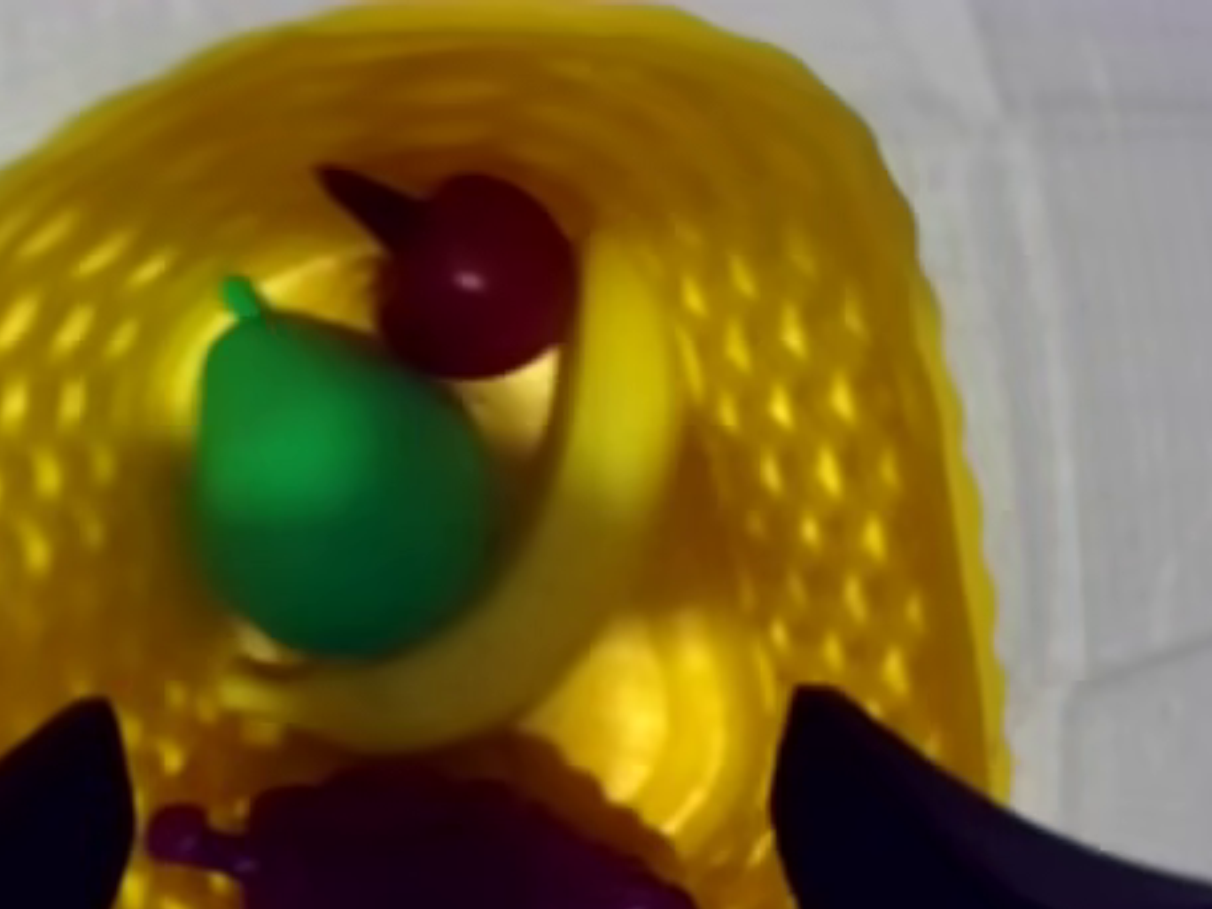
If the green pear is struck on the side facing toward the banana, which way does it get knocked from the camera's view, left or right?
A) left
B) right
A
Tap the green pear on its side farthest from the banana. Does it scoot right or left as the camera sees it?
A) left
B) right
B
